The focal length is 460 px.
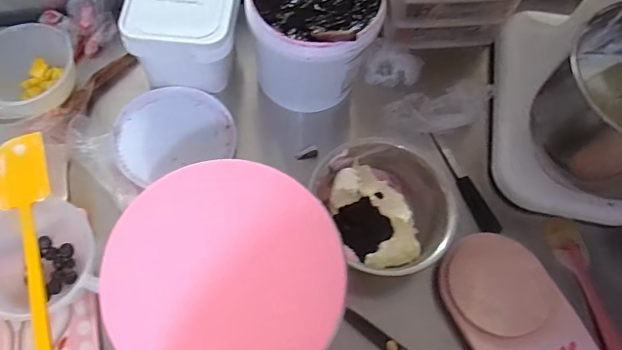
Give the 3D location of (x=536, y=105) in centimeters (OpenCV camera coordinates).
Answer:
(31.7, -10.0, 70.1)

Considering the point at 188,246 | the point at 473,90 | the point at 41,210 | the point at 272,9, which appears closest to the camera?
the point at 188,246

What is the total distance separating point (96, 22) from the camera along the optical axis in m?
0.785

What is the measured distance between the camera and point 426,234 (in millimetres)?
699

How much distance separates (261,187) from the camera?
59.1cm

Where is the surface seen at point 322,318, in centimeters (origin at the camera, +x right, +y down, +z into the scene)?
(1.0, 16.5, 53.7)

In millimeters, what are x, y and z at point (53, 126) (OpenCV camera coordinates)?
(-405, -76, 679)

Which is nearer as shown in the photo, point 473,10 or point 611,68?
point 611,68

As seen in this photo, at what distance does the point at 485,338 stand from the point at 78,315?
0.547m

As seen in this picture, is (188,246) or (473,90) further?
(473,90)

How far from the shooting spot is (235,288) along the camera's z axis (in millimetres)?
551

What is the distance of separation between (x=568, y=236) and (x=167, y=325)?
57.4 centimetres

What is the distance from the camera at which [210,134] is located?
0.750 metres

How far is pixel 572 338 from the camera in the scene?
25.44 inches

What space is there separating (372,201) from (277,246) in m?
0.157

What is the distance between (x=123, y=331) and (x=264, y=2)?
49.9cm

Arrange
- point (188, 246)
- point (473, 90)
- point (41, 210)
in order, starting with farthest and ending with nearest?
point (473, 90)
point (41, 210)
point (188, 246)

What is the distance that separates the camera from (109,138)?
0.705m

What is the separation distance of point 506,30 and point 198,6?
1.754ft

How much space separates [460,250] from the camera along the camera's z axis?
2.176 feet

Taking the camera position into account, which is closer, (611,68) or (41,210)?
(41,210)

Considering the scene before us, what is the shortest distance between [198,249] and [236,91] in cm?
43.5

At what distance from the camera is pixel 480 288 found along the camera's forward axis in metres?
0.654
